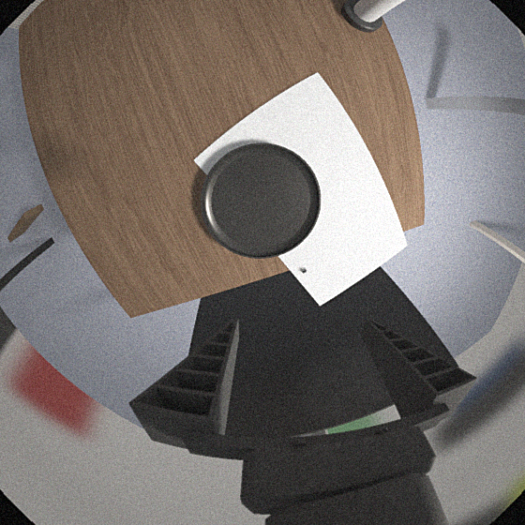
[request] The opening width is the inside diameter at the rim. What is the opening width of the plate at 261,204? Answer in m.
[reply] Approximately 0.23 meters
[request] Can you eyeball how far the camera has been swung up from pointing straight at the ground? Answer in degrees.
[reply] Approximately 31°
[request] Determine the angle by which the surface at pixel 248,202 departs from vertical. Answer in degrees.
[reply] Approximately 90°
